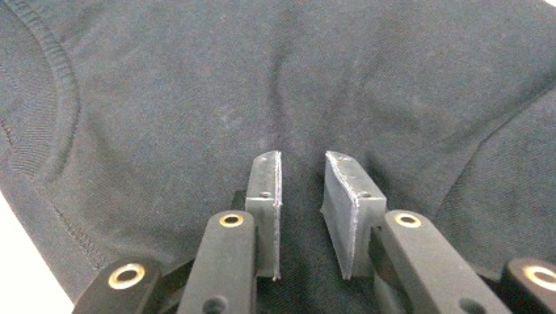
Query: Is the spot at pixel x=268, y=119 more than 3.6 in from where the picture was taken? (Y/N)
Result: Y
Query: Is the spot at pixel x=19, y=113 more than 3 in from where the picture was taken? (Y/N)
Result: Y
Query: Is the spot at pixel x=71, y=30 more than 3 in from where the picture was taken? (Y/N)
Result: Y
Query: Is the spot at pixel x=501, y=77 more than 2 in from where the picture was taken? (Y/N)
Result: Y
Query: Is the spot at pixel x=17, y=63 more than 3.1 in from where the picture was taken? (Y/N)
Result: Y
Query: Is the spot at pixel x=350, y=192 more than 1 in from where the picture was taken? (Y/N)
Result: Y
